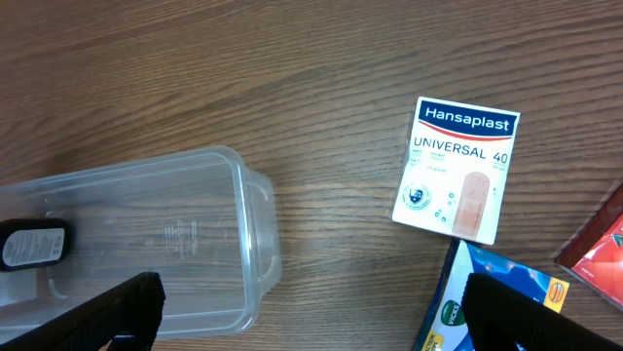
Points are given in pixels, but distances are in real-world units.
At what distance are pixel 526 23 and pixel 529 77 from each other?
5.1cm

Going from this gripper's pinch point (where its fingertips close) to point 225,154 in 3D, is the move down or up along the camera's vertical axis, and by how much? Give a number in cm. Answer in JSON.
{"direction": "up", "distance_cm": 4.9}

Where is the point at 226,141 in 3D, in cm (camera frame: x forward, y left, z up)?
(34.3, 8.9, 3.5)

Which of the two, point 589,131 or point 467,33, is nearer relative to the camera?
point 589,131

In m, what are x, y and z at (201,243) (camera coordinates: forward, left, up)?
(0.335, 0.114, -0.073)

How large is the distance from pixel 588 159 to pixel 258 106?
30.6 cm

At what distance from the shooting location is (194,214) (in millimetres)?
341

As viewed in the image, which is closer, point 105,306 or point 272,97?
point 105,306

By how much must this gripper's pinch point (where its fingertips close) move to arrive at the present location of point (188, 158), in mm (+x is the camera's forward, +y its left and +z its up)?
(146, 92, 47)

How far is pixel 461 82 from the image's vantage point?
0.294m

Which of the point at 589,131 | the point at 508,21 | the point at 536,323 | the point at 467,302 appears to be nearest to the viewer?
the point at 536,323

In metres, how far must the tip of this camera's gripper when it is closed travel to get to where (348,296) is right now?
0.220

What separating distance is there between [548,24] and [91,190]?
507 mm

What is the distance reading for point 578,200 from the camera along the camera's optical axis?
26.3 cm

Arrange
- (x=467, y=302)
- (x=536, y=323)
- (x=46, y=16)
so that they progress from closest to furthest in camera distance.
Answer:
(x=536, y=323) < (x=467, y=302) < (x=46, y=16)

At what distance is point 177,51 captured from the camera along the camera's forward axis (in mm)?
370

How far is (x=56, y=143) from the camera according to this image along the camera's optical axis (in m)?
0.395

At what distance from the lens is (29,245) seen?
0.318 meters

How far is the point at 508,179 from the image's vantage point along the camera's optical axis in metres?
0.276

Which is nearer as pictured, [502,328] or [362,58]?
[502,328]

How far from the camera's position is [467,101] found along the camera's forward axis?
0.291m

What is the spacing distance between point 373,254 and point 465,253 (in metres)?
0.080

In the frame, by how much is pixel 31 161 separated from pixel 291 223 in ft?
1.162

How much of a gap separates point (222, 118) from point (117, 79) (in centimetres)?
15.6

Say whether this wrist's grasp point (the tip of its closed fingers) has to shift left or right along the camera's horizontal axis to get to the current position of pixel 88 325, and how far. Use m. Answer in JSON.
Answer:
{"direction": "left", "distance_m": 0.047}

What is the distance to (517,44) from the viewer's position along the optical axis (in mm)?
287

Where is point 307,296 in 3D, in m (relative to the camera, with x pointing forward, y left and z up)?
(0.304, 0.002, -0.118)
